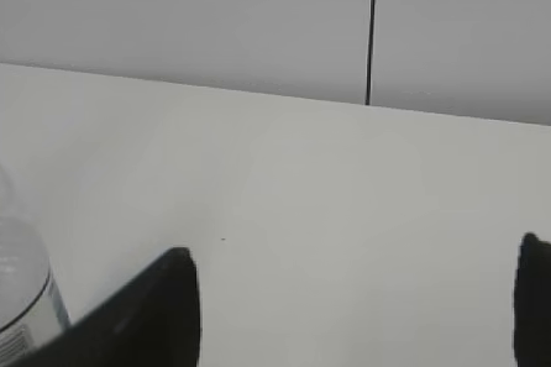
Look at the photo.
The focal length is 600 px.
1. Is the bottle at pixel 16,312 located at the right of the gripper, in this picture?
No
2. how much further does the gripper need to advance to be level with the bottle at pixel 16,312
9 centimetres from the fingertips.
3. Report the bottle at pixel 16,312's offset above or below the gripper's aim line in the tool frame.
The gripper should go 8 centimetres down.
